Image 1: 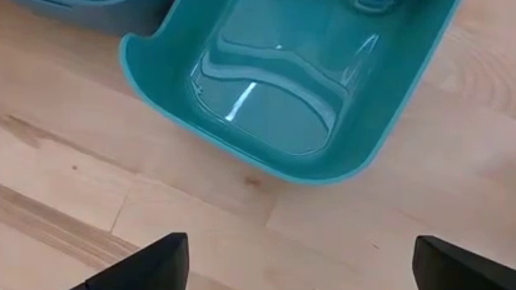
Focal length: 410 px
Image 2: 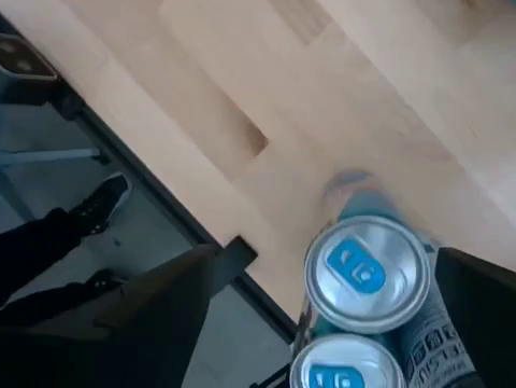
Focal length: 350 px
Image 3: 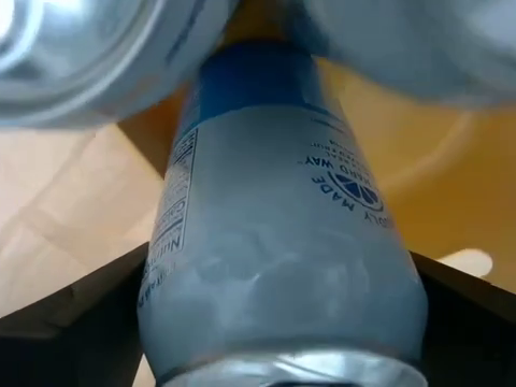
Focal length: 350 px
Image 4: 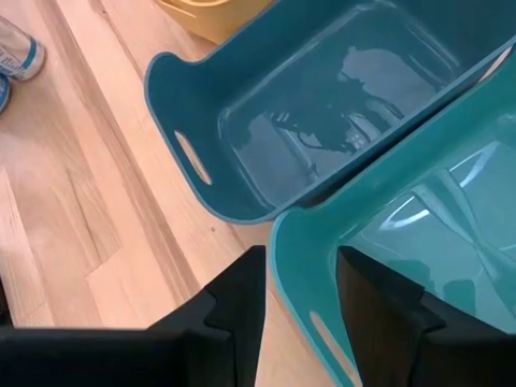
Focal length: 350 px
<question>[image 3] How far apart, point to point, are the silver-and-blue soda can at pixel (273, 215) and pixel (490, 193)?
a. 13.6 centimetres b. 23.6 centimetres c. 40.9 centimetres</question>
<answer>a. 13.6 centimetres</answer>
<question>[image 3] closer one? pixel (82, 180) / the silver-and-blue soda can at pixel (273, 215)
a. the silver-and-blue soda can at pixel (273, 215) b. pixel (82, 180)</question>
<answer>a. the silver-and-blue soda can at pixel (273, 215)</answer>
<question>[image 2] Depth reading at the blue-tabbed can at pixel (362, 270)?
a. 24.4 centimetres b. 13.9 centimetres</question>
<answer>b. 13.9 centimetres</answer>
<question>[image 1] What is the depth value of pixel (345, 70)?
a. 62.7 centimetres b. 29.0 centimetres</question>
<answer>b. 29.0 centimetres</answer>
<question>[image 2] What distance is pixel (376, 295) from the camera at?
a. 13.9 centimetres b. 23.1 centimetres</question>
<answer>a. 13.9 centimetres</answer>
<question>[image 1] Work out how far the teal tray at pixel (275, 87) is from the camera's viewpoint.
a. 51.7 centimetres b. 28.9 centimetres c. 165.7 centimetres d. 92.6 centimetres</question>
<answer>b. 28.9 centimetres</answer>
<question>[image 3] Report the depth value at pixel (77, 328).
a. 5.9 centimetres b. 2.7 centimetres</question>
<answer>a. 5.9 centimetres</answer>
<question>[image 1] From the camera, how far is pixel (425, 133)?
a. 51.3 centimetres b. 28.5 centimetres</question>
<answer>b. 28.5 centimetres</answer>
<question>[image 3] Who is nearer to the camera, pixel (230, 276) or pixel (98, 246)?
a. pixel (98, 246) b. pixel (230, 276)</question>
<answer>b. pixel (230, 276)</answer>
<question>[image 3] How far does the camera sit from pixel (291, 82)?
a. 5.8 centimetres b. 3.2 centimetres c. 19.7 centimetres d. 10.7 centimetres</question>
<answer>d. 10.7 centimetres</answer>
